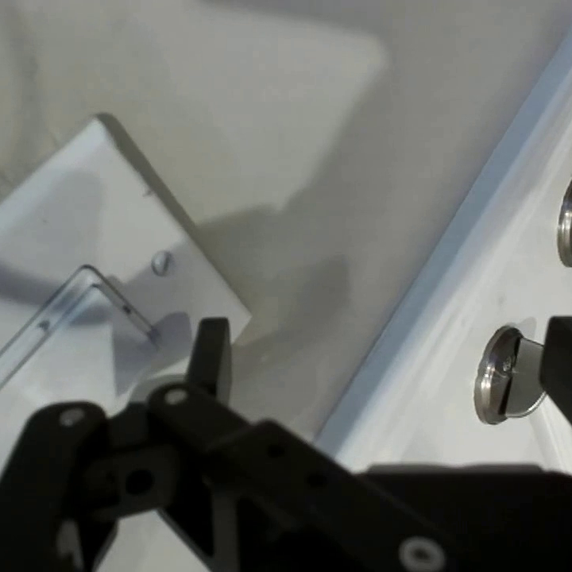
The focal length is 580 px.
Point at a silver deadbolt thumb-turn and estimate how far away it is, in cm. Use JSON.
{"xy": [509, 396], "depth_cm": 35.5}
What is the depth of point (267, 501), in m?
0.084
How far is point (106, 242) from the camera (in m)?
0.149
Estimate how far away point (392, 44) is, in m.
0.227
